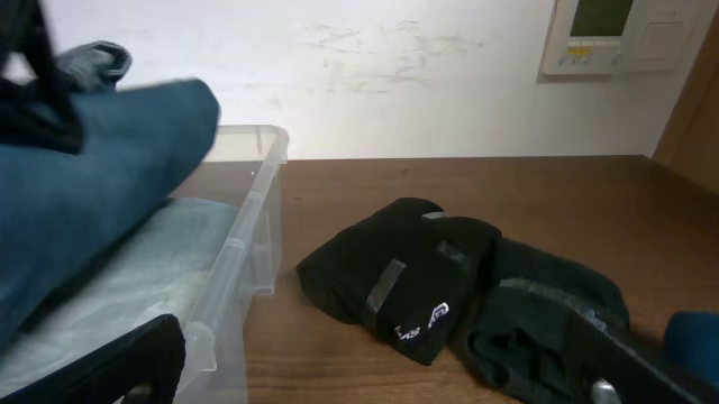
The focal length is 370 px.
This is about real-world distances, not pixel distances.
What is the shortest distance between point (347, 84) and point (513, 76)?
26.3 cm

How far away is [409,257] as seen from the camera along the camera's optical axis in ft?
1.025

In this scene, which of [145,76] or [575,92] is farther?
[575,92]

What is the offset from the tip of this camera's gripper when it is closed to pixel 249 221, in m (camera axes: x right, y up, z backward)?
(-0.064, 0.022, -0.125)

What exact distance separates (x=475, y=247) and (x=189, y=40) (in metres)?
0.484

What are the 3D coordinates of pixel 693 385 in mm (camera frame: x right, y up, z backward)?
(56, -31, -61)

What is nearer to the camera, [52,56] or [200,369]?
[200,369]

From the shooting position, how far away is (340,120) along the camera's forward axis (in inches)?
23.42

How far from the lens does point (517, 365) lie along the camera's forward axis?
0.819ft

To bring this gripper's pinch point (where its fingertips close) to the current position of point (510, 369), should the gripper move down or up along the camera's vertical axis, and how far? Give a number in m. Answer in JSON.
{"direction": "down", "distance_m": 0.081}

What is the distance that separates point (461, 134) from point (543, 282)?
35.8 centimetres

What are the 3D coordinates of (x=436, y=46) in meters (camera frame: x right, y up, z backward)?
(0.120, 0.231, -0.545)

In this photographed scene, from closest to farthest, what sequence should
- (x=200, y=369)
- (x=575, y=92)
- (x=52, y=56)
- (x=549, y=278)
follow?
(x=200, y=369) → (x=52, y=56) → (x=549, y=278) → (x=575, y=92)

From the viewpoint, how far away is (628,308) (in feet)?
1.090

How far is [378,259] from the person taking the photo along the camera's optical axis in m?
0.312

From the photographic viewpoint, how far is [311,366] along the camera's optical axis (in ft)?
0.911

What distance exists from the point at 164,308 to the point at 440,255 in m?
0.219

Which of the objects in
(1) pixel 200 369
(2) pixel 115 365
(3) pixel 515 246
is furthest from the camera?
(3) pixel 515 246

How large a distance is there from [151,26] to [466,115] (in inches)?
19.40

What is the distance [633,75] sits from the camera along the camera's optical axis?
58.1 cm

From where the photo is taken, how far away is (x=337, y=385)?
0.264 meters

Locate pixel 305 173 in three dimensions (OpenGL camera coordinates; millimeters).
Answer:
(-81, 43, -578)

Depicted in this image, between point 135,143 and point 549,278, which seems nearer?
point 135,143

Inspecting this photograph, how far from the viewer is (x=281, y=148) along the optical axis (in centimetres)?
30.4

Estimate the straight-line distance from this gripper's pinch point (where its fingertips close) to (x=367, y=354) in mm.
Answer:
212

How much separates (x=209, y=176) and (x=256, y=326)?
0.145m

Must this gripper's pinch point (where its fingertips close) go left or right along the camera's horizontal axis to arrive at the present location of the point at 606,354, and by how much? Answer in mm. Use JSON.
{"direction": "right", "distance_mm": 53}
